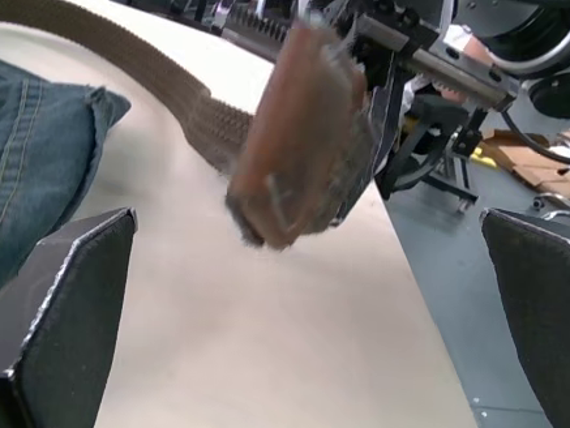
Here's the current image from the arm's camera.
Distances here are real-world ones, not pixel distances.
Measured point to point, the point at (569,231) and the point at (285,122) are 6.1 centimeters apart.
The point at (569,231) is at a depth of 8.3 centimeters.
Of the point at (223,307) and the point at (286,174), the more distant from the viewpoint is the point at (223,307).
The point at (43,71) is farther from the camera than the point at (553,324) by 27.6 centimeters.
